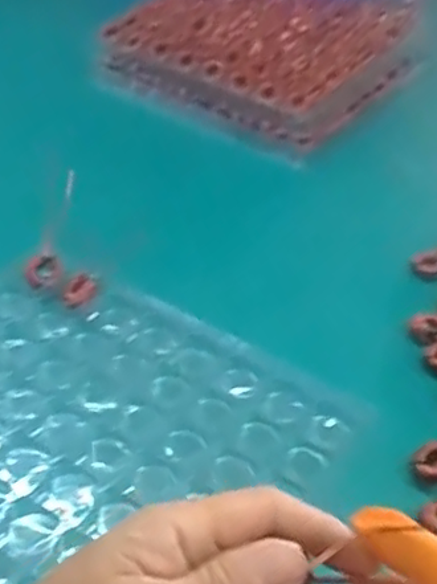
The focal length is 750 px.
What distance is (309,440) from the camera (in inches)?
18.73

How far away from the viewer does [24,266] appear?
54.9cm

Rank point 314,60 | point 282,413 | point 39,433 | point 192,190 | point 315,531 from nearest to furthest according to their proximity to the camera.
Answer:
point 315,531, point 39,433, point 282,413, point 192,190, point 314,60

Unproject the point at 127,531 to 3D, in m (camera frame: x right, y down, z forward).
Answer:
(-0.030, 0.080, 0.244)

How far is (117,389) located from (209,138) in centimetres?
36.2

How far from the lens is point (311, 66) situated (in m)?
0.780

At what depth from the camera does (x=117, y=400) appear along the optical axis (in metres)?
0.480

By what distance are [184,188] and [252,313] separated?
6.48 inches

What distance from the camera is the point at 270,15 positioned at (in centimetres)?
84.4

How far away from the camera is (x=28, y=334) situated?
51.4 centimetres

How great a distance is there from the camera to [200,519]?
0.251 m

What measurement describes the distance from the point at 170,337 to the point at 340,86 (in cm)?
37.9

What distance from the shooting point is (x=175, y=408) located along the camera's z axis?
0.481 m

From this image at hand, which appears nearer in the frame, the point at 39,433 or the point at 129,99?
the point at 39,433

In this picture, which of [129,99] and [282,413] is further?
[129,99]

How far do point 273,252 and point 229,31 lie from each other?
0.285 metres

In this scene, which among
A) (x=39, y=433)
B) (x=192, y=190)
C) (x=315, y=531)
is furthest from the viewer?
(x=192, y=190)

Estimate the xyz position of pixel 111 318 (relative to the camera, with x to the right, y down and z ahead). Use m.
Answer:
(-0.077, 0.019, 0.535)

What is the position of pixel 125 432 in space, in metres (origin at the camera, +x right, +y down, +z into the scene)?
(-0.058, 0.088, 0.461)

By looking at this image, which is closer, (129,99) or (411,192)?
(411,192)

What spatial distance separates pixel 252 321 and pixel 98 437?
7.65 inches

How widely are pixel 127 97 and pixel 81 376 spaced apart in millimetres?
411

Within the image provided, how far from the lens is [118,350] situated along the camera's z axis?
0.515 metres
